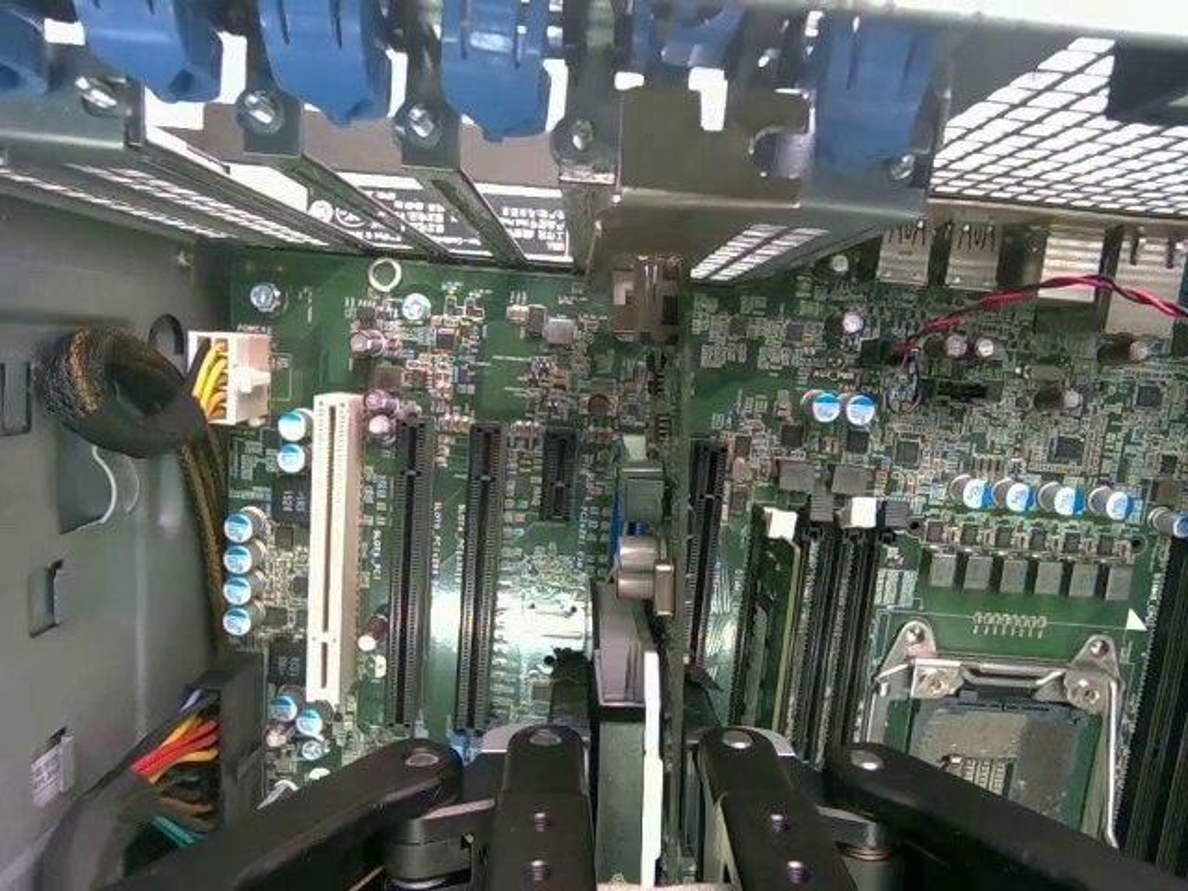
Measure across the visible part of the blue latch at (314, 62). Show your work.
Actual span ≈ 1.3 cm
Opposite edges: (268, 62), (388, 62)
Span in the image = 388 − 268 = 120 px
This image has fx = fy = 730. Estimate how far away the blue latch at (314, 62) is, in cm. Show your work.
Depth = focal length × actual span ÷ span in the image = 730 × 1.3 ÷ 120 = 7.9 cm
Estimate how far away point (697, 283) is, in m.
0.202
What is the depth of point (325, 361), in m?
0.205
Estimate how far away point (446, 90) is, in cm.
8.2
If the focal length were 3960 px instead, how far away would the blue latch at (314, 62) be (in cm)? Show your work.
Depth = focal length × actual span ÷ span in the image = 3960 × 1.3 ÷ 120 = 42.9 cm
